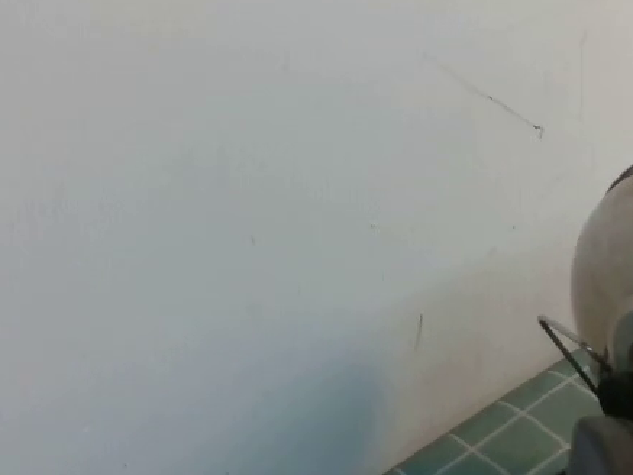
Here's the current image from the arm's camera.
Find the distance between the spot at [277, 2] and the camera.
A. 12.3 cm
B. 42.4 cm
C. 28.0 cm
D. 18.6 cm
B
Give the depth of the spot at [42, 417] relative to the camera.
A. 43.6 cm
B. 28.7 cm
A
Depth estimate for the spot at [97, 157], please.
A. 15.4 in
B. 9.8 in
A
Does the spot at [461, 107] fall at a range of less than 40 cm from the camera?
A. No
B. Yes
A
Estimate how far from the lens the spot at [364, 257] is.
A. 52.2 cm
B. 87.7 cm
A
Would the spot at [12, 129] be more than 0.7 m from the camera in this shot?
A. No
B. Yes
A
